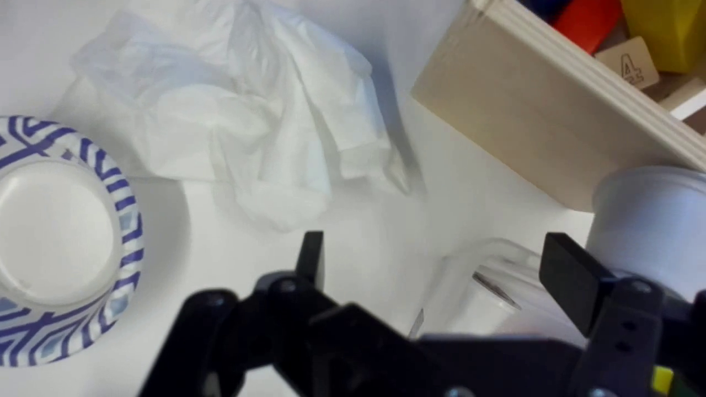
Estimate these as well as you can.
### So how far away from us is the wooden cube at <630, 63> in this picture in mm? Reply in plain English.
I'd say 248 millimetres.

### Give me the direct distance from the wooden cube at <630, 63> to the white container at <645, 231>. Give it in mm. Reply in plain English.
It comes to 145 millimetres.

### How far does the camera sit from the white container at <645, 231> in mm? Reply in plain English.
Roughly 155 millimetres.

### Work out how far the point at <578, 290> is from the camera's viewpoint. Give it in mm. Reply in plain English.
The depth is 133 millimetres.

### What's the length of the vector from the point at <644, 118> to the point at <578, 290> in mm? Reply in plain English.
roughly 66 millimetres

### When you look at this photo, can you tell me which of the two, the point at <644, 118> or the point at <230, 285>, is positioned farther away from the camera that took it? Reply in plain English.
The point at <230, 285> is the farther one.

